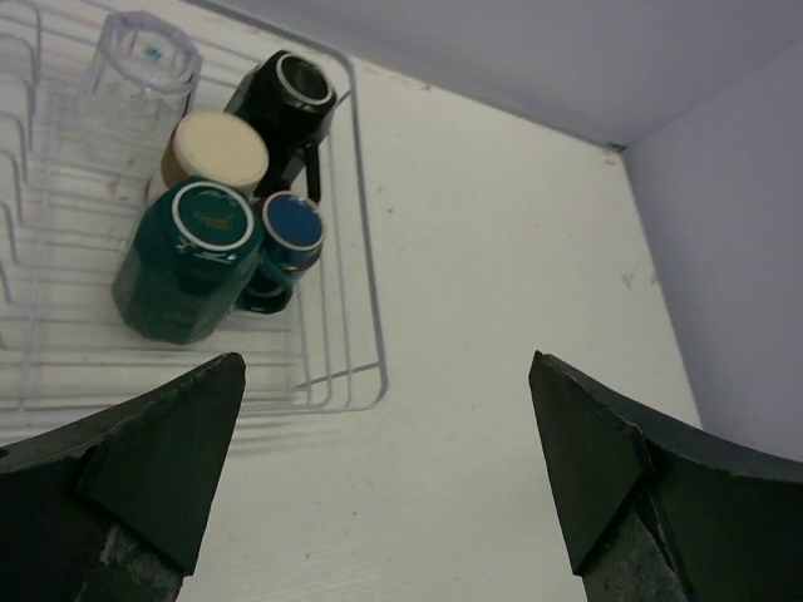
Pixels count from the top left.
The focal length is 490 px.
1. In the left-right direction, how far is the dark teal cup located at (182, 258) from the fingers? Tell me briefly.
About 12.1 cm left, I think.
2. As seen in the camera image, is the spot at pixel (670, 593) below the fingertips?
Yes.
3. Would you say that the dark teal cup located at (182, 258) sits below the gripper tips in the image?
No.
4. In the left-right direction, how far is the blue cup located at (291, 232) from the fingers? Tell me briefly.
About 7.6 cm left, I think.
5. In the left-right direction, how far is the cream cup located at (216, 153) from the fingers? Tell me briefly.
About 12.5 cm left, I think.
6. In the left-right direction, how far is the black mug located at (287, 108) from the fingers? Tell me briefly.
About 8.2 cm left, I think.
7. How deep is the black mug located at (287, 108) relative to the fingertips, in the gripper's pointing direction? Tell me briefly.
27.7 cm in the pointing direction.
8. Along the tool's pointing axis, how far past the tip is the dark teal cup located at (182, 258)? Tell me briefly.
Around 12.5 cm to go.
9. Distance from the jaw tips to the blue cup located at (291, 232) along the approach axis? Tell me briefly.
19.7 cm or so.
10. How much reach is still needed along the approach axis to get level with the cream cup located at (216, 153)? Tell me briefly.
22.5 cm along the approach axis.
